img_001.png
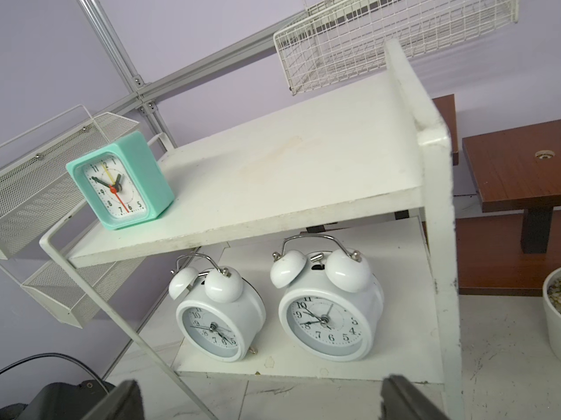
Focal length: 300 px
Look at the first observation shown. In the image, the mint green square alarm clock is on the left.
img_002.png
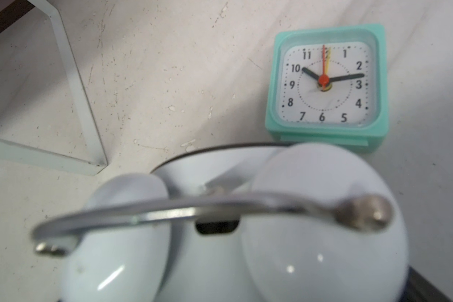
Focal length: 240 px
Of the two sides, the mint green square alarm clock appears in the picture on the right.
